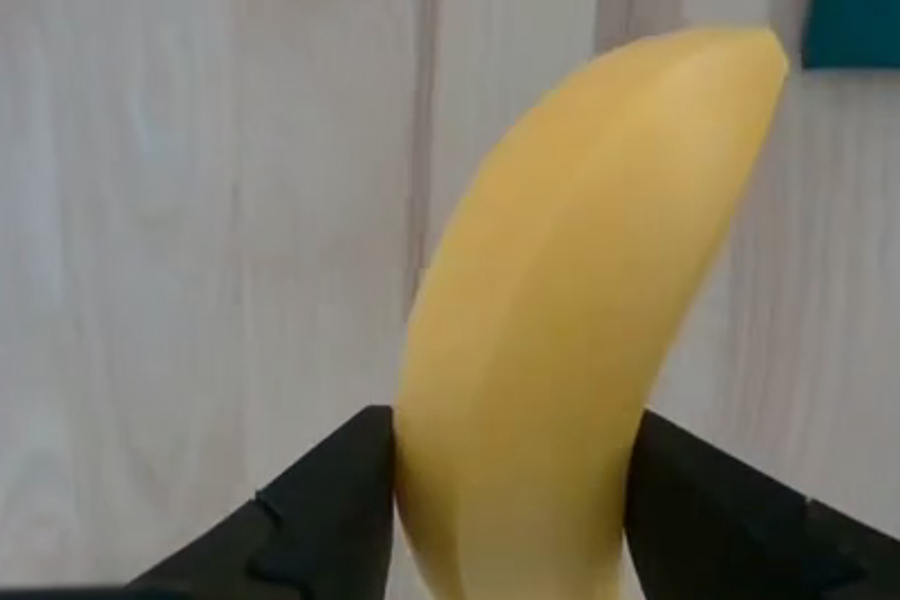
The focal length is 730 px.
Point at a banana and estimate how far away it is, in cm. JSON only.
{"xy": [585, 233], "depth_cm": 8.6}
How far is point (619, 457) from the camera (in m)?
0.099
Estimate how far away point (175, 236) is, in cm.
20.0
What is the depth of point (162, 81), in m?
0.189
